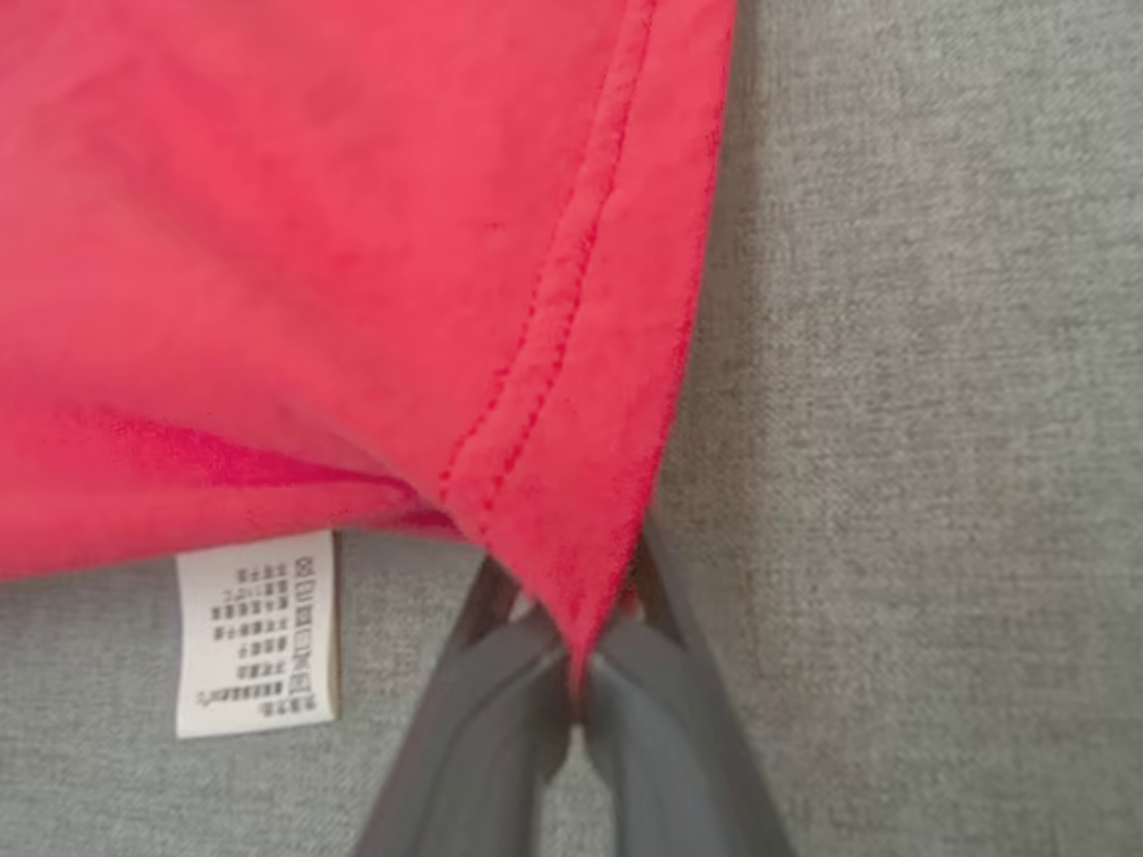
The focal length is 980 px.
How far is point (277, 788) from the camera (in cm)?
12.4
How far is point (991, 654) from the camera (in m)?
0.095
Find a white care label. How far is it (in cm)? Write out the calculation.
Pixel: (257, 636)
Edges: (253, 543), (257, 731)
Size in pixels = sqrt((257 - 253)**2 + (731 - 543)**2) = 188 px
Actual size ~ 2.7 cm
Depth = focal length * actual size / size in pixels = 980 * 2.7 / 188 = 14.1 cm
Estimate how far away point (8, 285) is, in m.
0.162
